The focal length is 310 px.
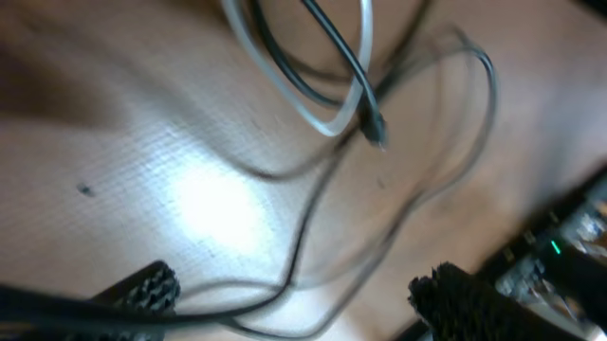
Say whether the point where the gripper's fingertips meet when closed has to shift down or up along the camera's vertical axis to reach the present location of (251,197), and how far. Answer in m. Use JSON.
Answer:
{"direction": "up", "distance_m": 0.019}

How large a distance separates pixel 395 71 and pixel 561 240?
0.398m

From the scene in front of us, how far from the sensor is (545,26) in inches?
9.59

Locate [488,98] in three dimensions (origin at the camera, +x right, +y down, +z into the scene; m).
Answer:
(0.147, -0.058, 0.246)

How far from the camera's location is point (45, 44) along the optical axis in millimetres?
103

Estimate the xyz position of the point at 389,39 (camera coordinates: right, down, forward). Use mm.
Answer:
(47, -74, 173)

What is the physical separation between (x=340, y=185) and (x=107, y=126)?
0.131 m

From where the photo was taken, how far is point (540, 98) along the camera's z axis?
28.8cm

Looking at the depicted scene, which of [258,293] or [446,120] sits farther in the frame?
[446,120]

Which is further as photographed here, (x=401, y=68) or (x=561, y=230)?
(x=561, y=230)

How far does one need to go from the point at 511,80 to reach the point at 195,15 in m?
0.251

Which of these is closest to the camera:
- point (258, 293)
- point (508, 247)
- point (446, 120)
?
point (258, 293)

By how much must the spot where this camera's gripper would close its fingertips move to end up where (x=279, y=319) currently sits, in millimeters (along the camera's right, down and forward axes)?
(-19, 77, 133)

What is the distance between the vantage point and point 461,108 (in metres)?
0.233

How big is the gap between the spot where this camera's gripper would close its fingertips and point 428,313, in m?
0.041

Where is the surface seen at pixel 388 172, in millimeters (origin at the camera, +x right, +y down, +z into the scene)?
(59, 1, 220)

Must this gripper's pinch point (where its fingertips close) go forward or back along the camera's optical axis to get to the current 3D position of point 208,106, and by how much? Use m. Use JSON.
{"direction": "forward", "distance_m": 0.043}

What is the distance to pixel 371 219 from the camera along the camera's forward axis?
233 millimetres

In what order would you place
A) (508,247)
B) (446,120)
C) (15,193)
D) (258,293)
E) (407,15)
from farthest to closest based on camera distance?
(508,247) > (446,120) > (258,293) > (407,15) > (15,193)

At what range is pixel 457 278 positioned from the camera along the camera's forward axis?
0.271 ft

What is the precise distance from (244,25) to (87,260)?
128mm

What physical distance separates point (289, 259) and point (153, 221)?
93mm

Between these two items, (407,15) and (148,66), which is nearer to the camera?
(148,66)

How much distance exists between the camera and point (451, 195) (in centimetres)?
28.0

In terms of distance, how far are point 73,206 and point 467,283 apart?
14.8cm

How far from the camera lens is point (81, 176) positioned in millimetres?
124

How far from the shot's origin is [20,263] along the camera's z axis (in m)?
0.126
